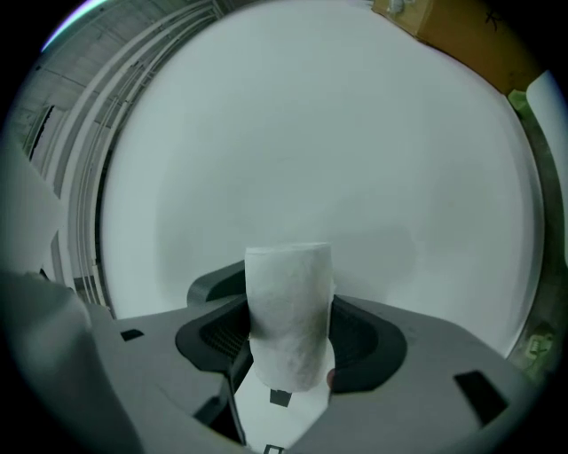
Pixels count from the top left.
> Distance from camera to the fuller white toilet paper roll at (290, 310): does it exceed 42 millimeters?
yes
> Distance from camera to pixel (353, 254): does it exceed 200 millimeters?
no
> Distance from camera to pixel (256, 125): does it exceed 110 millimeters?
yes
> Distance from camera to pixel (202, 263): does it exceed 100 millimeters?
yes
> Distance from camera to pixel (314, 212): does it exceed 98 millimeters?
yes
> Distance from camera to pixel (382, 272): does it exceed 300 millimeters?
no
